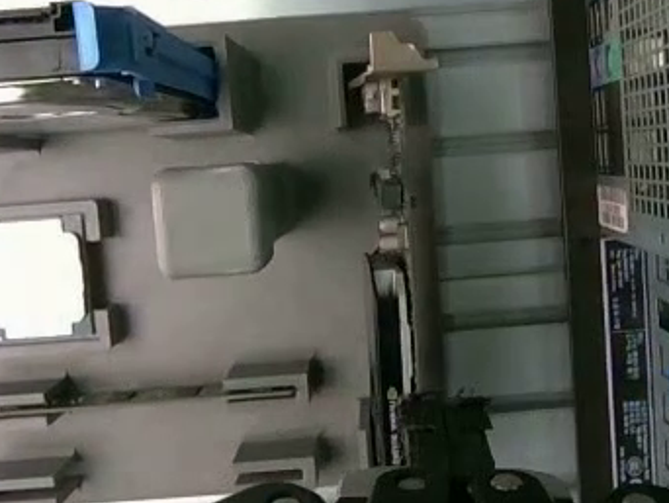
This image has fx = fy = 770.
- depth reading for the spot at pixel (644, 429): 0.333 metres
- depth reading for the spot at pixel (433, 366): 0.350 metres
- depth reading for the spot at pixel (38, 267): 0.338 metres
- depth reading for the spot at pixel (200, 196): 0.203 metres
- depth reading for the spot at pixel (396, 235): 0.274 metres
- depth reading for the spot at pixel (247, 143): 0.342 metres
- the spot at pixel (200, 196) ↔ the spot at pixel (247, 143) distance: 0.143 metres
